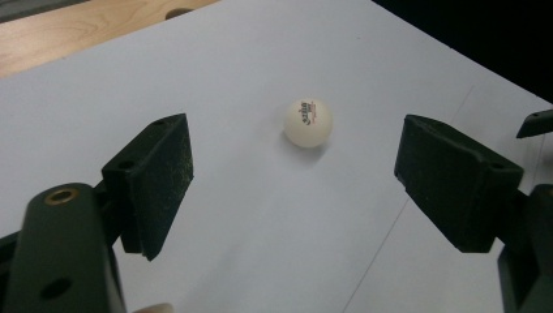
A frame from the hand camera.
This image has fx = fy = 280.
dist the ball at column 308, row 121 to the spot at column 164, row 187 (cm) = 14.6
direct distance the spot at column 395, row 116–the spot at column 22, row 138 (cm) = 31.8
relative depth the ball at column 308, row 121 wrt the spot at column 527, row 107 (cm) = -14.3
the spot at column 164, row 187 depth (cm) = 8.4
